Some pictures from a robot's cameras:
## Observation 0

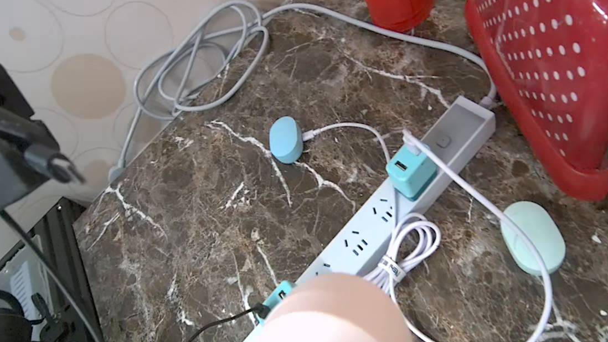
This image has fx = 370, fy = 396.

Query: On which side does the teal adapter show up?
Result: right
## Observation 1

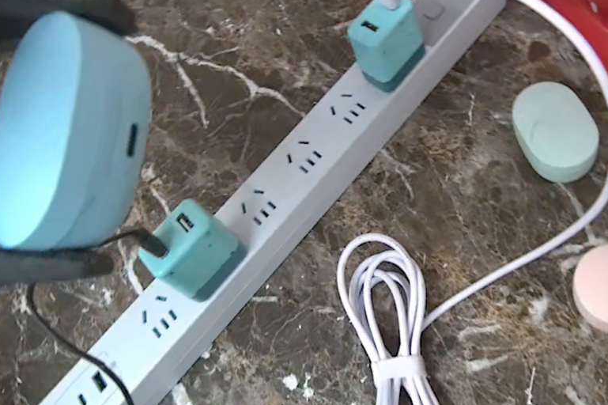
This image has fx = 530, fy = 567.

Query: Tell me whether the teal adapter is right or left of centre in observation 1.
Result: left
